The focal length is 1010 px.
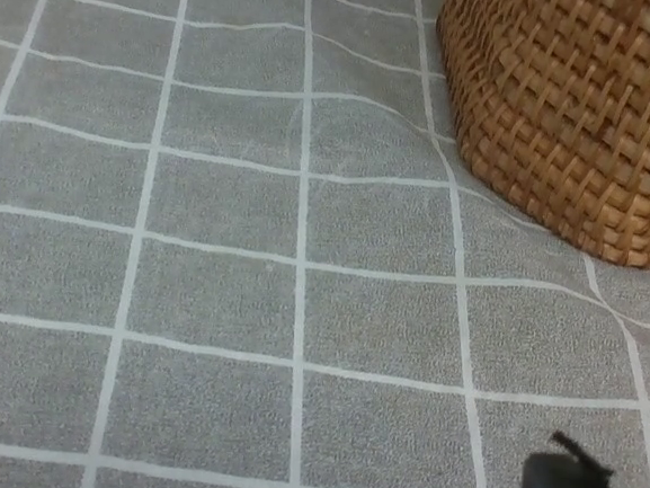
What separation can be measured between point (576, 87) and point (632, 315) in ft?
0.236

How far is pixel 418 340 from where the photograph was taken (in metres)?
0.285

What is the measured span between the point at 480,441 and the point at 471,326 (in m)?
0.040

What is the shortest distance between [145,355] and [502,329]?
0.340 feet

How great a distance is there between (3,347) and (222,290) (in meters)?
0.062

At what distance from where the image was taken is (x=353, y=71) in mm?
370

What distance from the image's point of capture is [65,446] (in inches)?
9.17

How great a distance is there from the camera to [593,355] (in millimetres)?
293

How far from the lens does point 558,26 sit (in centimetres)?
31.4

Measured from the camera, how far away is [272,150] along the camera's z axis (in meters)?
0.330

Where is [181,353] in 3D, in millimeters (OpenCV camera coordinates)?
(-37, 28, 261)

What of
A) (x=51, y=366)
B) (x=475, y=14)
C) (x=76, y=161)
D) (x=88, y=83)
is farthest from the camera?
(x=475, y=14)

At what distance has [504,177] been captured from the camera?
0.341 metres

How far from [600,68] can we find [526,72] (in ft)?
0.088

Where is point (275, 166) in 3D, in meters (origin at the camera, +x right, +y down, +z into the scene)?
(-0.016, -0.025, 0.324)

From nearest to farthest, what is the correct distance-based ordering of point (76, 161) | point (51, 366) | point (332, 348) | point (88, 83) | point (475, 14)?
point (51, 366) → point (332, 348) → point (76, 161) → point (88, 83) → point (475, 14)

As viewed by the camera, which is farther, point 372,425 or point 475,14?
point 475,14

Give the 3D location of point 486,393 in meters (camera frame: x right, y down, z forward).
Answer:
(0.044, 0.041, 0.276)

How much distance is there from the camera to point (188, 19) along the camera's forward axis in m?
0.373

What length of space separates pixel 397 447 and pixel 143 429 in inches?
2.52

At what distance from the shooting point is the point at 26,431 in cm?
23.3

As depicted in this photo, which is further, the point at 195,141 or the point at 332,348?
the point at 195,141

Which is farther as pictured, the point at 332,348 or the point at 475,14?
the point at 475,14
